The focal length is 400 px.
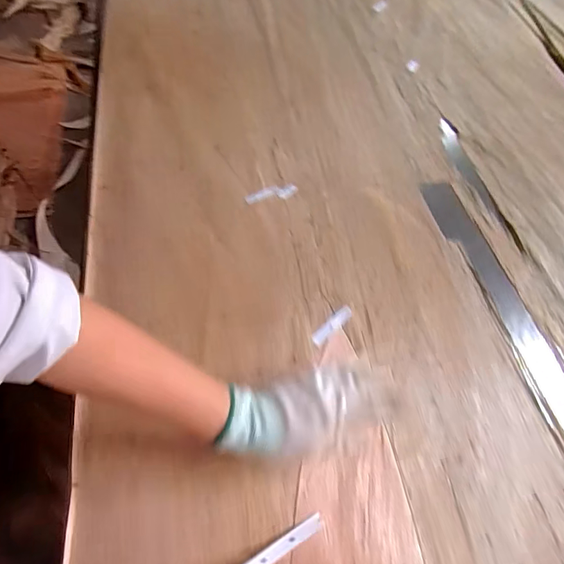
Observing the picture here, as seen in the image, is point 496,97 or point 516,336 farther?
point 496,97

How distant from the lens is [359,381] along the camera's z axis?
1.366 feet

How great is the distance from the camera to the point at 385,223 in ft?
2.042

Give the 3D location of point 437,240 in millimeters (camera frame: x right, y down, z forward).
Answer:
(233, -62, 622)

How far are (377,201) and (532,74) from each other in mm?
496

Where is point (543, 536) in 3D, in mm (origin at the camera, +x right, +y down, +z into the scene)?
(266, 260, 428)

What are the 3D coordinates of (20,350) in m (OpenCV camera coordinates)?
(-0.187, 0.049, 0.275)

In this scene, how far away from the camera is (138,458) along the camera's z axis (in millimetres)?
437

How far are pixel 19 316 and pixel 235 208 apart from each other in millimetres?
379

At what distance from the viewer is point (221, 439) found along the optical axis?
357 millimetres

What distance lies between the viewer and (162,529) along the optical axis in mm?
405

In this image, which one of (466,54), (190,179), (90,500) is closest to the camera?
(90,500)

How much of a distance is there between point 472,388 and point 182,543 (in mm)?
371

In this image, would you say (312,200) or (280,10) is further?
(280,10)

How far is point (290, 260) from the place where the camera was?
0.561m

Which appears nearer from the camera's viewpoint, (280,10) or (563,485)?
(563,485)

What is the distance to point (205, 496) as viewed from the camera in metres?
0.419

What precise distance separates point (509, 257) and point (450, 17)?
0.817m

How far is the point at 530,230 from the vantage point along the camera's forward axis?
641 millimetres

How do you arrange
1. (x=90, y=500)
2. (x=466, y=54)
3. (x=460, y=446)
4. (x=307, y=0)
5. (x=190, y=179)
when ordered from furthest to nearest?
(x=307, y=0), (x=466, y=54), (x=190, y=179), (x=460, y=446), (x=90, y=500)

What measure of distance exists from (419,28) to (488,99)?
209 mm

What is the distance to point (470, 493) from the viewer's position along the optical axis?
44.3 centimetres

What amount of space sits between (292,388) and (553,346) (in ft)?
1.218
